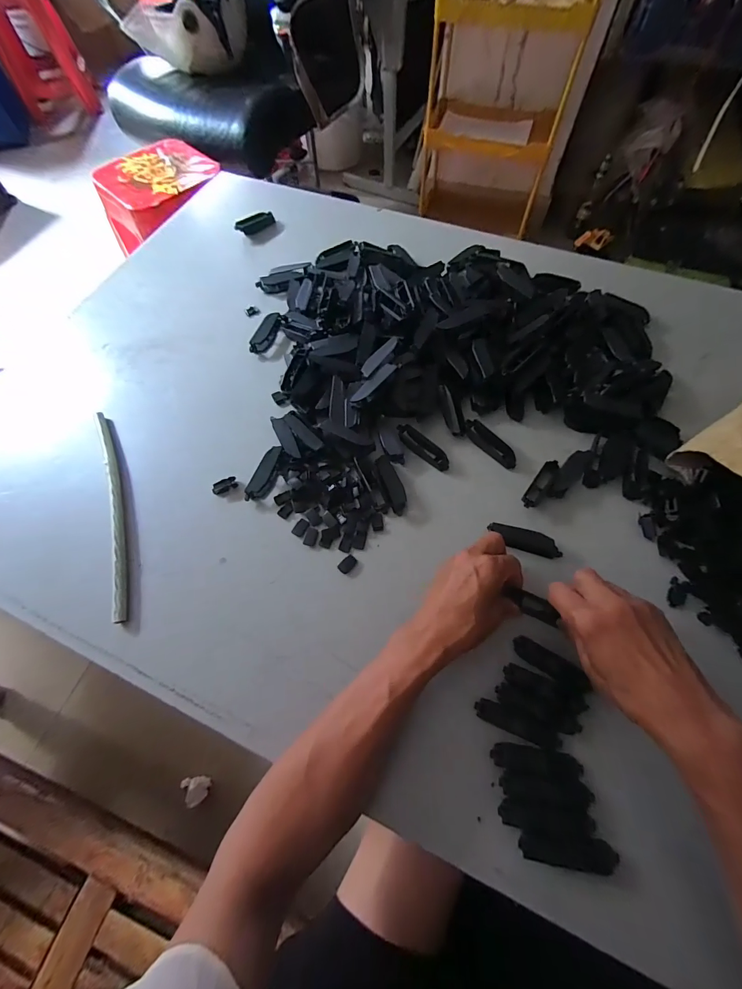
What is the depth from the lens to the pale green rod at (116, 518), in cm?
42.1
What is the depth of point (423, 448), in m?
0.44
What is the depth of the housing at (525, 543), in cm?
39.3
